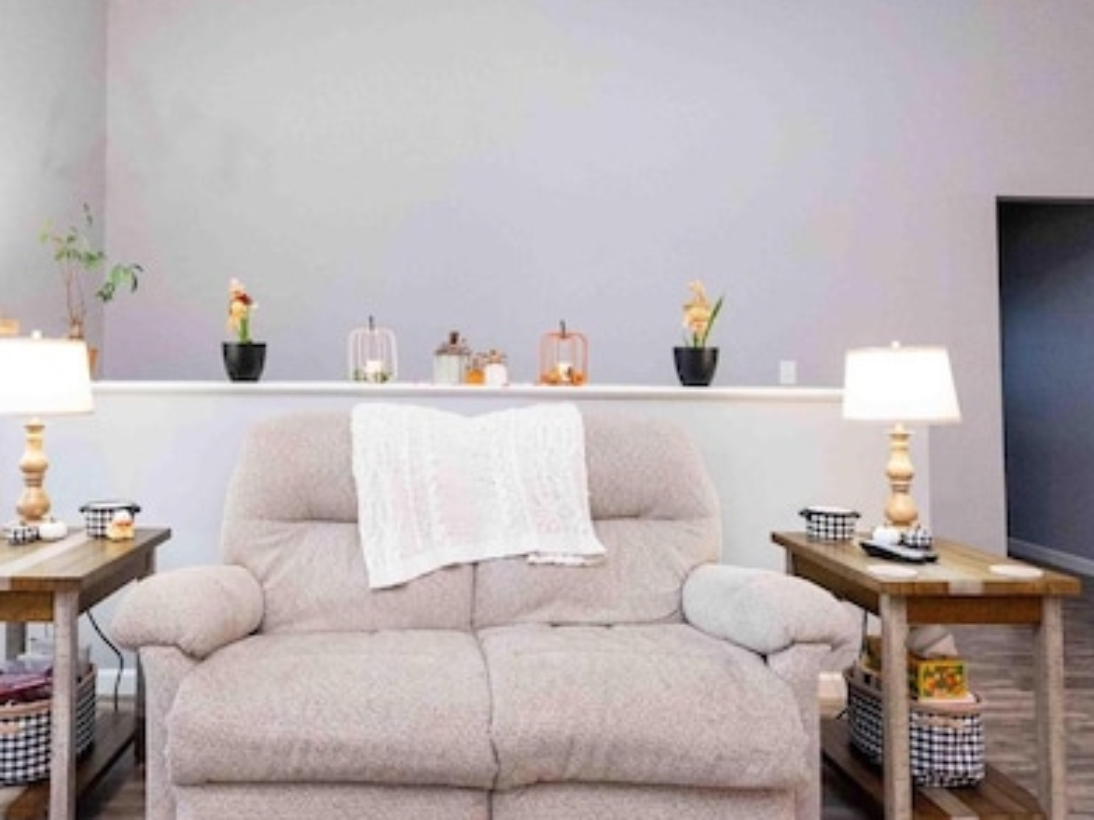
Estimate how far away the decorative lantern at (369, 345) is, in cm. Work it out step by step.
Endpoints: (371, 315), (371, 383)
True size ≈ 33.5 cm
Size in pixels = 383 - 315 = 68 px
Focal length ≈ 1020 px
Depth = focal length · true size / size in pixels = 1020 · 33.5 / 68 = 502.5 cm
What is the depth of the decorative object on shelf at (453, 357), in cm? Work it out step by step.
Endpoints: (453, 329), (451, 385)
True size ≈ 21.4 cm
Size in pixels = √((453 - 451)² + (385 - 329)²) = 56 px
Depth = focal length · true size / size in pixels = 1020 · 21.4 / 56 = 389.8 cm
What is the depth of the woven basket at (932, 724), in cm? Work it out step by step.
Endpoints: (843, 717), (986, 751)
True size ≈ 33.3 cm
Size in pixels = √((986 - 843)² + (751 - 717)²) = 147 px
Depth = focal length · true size / size in pixels = 1020 · 33.3 / 147 = 231.1 cm
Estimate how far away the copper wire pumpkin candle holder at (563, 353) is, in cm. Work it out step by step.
Endpoints: (563, 320), (563, 387)
True size ≈ 32.8 cm
Size in pixels = 387 - 320 = 67 px
Depth = focal length · true size / size in pixels = 1020 · 32.8 / 67 = 499.3 cm
